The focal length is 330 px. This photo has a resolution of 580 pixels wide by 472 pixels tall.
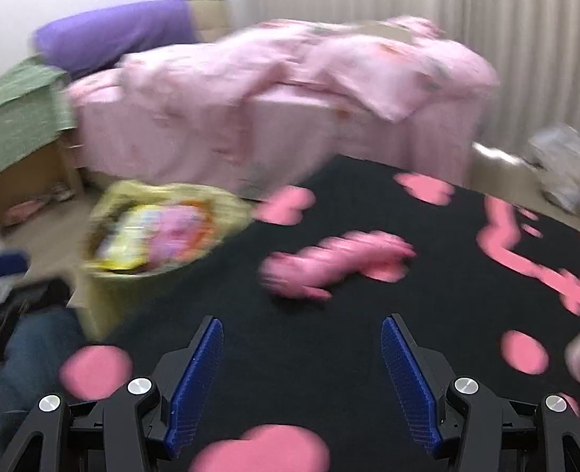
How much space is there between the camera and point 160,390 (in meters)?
0.076

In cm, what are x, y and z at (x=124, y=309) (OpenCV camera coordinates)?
(-19.6, 8.6, 34.4)

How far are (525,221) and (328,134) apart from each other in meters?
0.389

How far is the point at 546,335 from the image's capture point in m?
0.231

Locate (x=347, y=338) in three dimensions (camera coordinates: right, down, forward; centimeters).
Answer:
(4.6, 8.2, 24.9)

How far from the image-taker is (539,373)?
201mm

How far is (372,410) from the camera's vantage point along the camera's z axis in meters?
0.198

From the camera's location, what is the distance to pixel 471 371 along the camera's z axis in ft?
0.706

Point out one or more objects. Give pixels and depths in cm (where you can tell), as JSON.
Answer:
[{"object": "pink caterpillar toy", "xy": [333, 261], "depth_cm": 29.0}, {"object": "purple pillow", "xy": [117, 31], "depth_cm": 155.3}, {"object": "plastic bag", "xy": [560, 166], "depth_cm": 124.0}, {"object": "green-covered side shelf", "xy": [16, 118]}, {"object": "yellow-green bag", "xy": [153, 240], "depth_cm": 39.8}]

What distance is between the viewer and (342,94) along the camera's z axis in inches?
23.09

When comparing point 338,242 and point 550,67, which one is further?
point 550,67

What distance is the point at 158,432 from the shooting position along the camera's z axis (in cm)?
6.2

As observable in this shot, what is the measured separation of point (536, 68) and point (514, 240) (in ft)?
6.412

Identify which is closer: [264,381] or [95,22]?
[264,381]

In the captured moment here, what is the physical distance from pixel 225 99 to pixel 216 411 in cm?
63.2

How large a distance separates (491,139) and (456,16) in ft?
2.849

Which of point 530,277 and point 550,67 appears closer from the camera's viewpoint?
point 530,277

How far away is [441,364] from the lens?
0.274 ft
